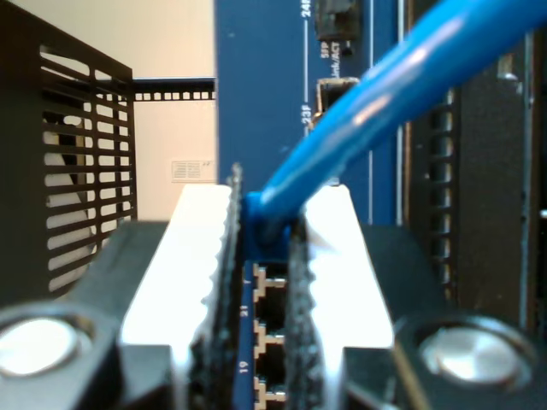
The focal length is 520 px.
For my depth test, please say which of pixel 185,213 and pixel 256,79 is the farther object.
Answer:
pixel 256,79
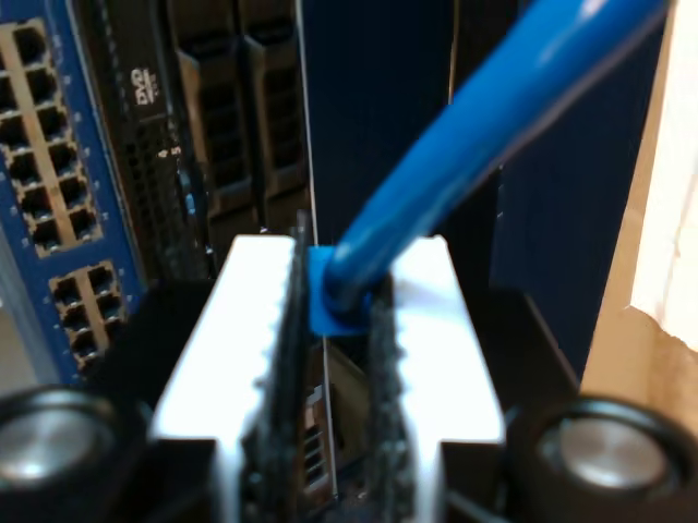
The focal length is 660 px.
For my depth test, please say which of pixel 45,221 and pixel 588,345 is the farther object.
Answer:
pixel 588,345
